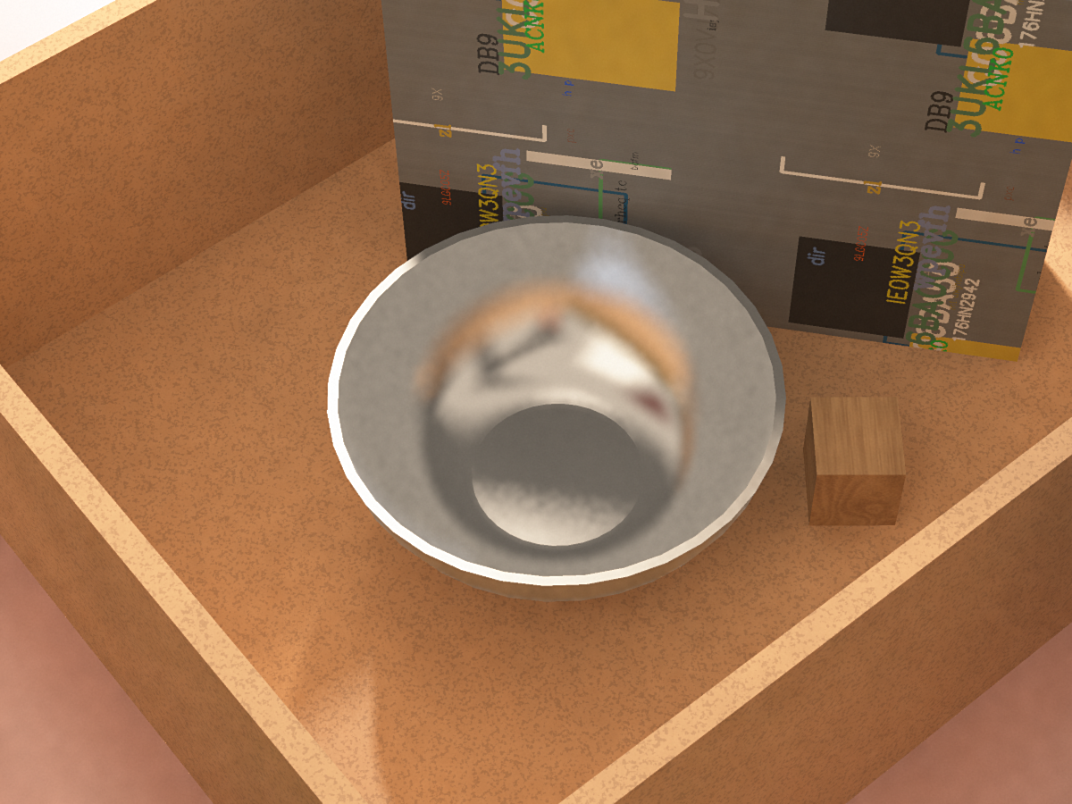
estimated 3D distance, the block at [853, 461] to pixel [966, 130] = 10.5 cm
measured distance pixel [209, 272] to the bowl at [556, 406] = 13.4 cm
pixel [587, 488] z-depth = 69.4 cm
pixel [360, 777] z distance from camera = 64.0 cm
the bowl at [556, 406] depth (from camera) = 71.3 cm
